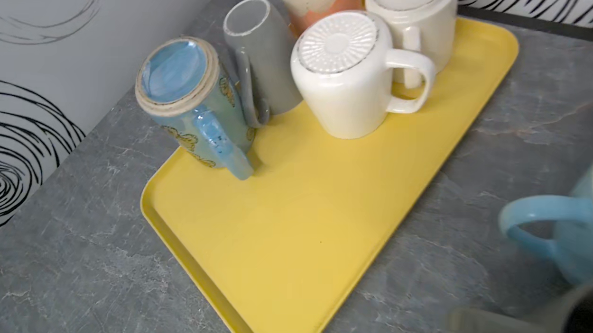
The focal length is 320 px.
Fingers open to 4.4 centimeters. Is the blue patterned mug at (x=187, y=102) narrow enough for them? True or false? false
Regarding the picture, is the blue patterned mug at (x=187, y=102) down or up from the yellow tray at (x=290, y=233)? up
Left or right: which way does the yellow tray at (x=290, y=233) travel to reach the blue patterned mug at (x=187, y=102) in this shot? left
